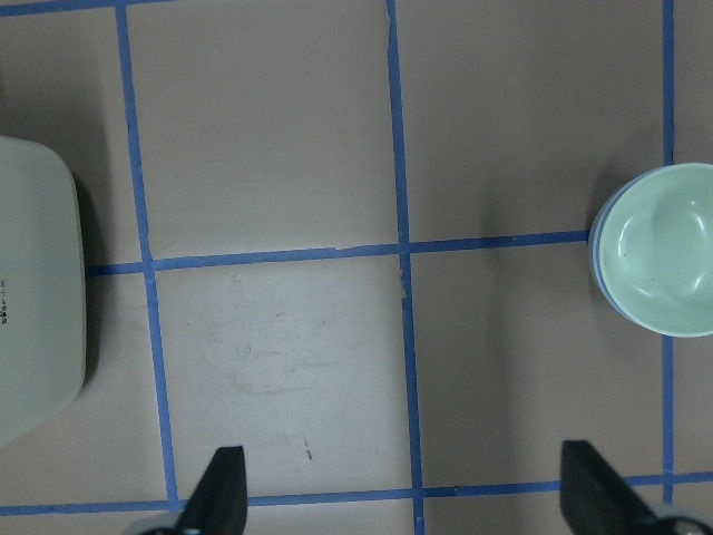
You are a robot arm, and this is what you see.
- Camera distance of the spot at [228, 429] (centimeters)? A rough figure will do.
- Approximately 51 centimeters.
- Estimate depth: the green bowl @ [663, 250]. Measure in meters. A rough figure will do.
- I'd say 0.47 meters.
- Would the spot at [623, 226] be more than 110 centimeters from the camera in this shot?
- No
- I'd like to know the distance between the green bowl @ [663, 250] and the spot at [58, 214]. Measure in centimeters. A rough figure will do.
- 53 centimeters or so.
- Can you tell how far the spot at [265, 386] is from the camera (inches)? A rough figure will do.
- Close to 20 inches.
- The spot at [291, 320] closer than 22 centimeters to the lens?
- No
